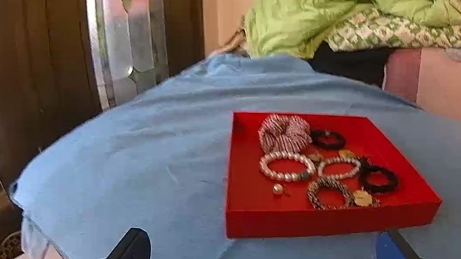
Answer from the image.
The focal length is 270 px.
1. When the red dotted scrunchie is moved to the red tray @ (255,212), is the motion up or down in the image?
down
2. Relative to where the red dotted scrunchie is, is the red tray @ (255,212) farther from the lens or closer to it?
closer
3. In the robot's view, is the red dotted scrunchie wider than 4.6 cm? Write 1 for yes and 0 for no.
1
